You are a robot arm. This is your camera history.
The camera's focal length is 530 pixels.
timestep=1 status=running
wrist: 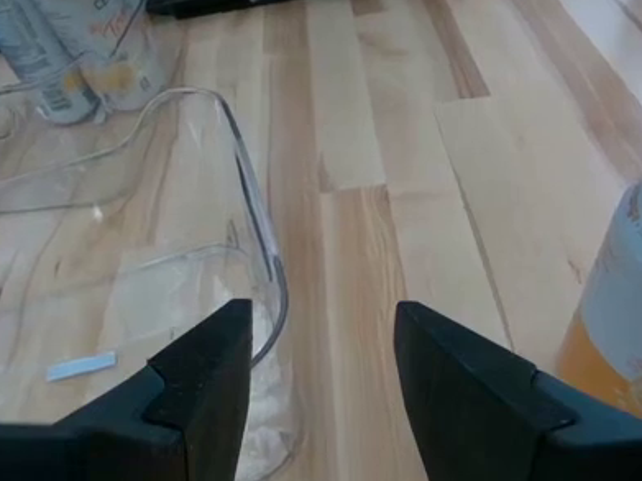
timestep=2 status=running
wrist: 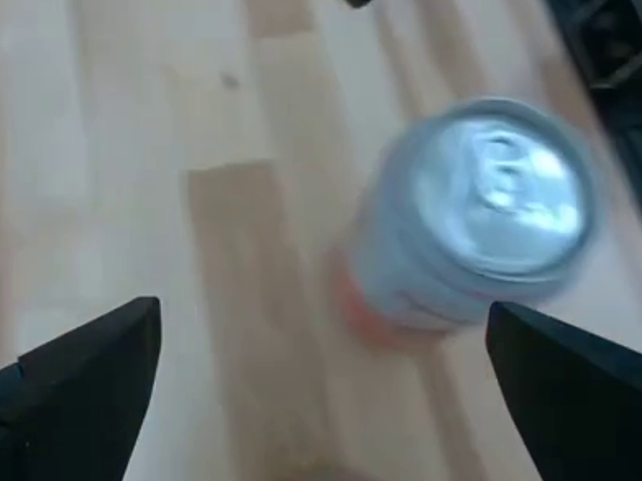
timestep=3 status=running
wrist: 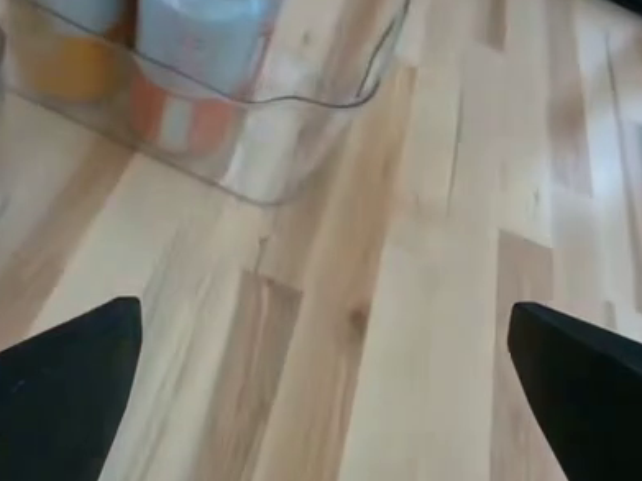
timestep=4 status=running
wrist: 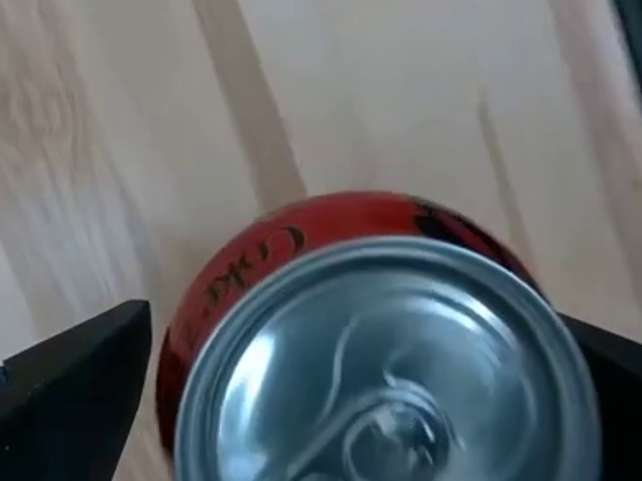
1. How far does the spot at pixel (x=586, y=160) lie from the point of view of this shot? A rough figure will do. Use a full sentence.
The camera is separated from the spot at pixel (x=586, y=160) by 208 millimetres.
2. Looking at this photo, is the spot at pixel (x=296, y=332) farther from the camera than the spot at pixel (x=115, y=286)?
no
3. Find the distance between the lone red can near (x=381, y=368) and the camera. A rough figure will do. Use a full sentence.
Looking through the camera, the lone red can near (x=381, y=368) is about 75 millimetres away.
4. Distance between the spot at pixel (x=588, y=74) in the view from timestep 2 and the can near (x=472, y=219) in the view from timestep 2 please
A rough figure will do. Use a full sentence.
As the crow flies, the spot at pixel (x=588, y=74) in the view from timestep 2 to the can near (x=472, y=219) in the view from timestep 2 is 219 millimetres.
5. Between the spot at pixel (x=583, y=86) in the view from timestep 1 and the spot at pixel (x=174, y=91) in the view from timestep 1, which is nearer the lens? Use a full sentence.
Of the spot at pixel (x=583, y=86) in the view from timestep 1 and the spot at pixel (x=174, y=91) in the view from timestep 1, the one nearer the lens is the spot at pixel (x=583, y=86) in the view from timestep 1.
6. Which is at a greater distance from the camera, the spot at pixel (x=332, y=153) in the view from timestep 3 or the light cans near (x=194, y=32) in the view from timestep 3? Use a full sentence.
Depth comparison of the spot at pixel (x=332, y=153) in the view from timestep 3 and the light cans near (x=194, y=32) in the view from timestep 3: the farther is the spot at pixel (x=332, y=153) in the view from timestep 3.
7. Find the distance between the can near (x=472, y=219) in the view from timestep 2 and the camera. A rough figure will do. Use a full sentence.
The z-distance from the camera to the can near (x=472, y=219) in the view from timestep 2 is 146 millimetres.
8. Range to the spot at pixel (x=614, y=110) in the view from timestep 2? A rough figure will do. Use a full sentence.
The estimated depth of the spot at pixel (x=614, y=110) in the view from timestep 2 from the camera is 306 millimetres.
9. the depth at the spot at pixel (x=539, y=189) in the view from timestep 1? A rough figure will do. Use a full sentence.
By my estimate, the spot at pixel (x=539, y=189) in the view from timestep 1 is 337 millimetres from the camera.
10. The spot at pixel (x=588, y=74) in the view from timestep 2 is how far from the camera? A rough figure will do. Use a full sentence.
The estimated depth of the spot at pixel (x=588, y=74) in the view from timestep 2 from the camera is 313 millimetres.
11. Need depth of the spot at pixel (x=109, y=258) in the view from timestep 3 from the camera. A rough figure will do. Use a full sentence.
The distance between the camera and the spot at pixel (x=109, y=258) in the view from timestep 3 comes out to 296 millimetres.
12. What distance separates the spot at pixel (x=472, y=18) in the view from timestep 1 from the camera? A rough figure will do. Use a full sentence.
The camera is separated from the spot at pixel (x=472, y=18) in the view from timestep 1 by 499 millimetres.
